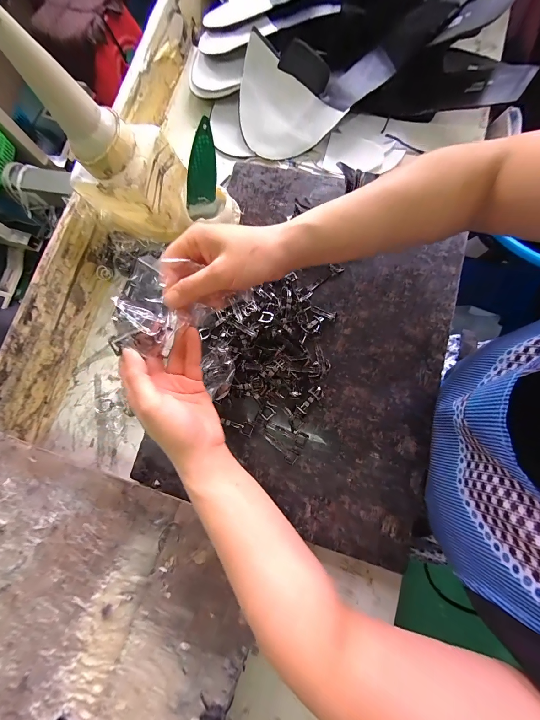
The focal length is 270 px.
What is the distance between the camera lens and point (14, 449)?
321 millimetres

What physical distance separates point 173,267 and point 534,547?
34.0cm

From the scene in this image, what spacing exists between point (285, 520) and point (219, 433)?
0.359ft

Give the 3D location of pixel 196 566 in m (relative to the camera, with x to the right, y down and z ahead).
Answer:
(-0.081, 0.228, 0.302)

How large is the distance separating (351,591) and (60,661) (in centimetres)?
32.1

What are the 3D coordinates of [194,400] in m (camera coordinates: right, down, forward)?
(-0.078, 0.042, 0.284)

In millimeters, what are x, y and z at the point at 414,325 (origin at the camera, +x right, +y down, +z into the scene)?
(191, -46, 364)

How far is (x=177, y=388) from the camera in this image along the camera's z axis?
0.285m

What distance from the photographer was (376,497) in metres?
0.330

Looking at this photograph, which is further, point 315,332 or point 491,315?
point 491,315

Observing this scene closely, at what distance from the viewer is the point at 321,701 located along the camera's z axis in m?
0.200

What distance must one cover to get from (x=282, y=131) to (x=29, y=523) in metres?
0.638

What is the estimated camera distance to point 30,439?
1.313ft

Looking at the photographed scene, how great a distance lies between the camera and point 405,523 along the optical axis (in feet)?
1.061

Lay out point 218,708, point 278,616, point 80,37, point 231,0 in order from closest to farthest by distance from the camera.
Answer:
point 278,616, point 218,708, point 231,0, point 80,37

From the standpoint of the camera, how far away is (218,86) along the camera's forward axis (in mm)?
458

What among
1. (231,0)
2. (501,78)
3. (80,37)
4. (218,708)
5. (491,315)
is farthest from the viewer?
(80,37)

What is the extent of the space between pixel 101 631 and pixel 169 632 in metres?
0.070

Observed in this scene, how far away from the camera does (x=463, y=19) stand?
0.377m

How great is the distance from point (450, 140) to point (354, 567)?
2.182ft

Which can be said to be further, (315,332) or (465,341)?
(465,341)

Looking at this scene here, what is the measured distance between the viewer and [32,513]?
1.008ft

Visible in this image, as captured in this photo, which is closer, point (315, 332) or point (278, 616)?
point (278, 616)
